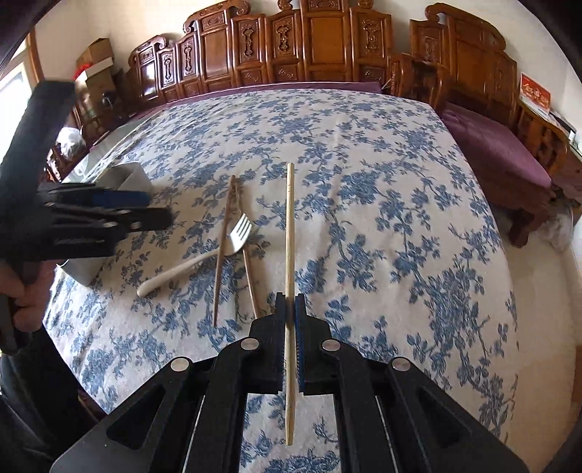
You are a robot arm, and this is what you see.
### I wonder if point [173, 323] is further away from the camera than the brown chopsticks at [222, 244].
no

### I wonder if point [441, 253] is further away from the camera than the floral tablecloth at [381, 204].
no

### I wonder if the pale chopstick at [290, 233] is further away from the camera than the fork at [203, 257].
no

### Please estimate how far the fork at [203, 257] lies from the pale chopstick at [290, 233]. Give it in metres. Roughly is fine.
approx 0.11 m

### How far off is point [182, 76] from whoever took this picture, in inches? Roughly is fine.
44 in or so.

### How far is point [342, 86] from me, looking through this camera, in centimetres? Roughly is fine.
About 87 cm.

